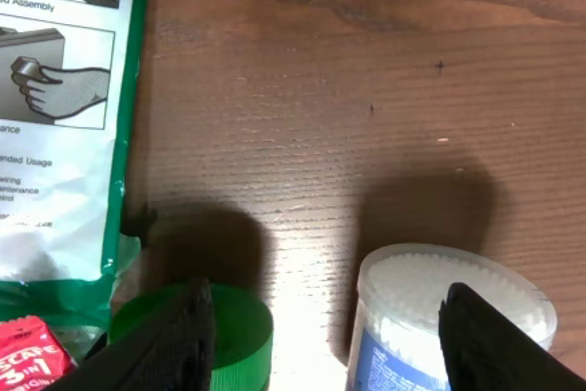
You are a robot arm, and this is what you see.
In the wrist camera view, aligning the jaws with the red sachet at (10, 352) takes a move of 12.0 centimetres left and 6.6 centimetres down.
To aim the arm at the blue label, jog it 2.2 centimetres right and 6.9 centimetres down.
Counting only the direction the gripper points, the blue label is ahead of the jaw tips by 3.8 centimetres.
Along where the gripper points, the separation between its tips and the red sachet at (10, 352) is 4.1 centimetres.
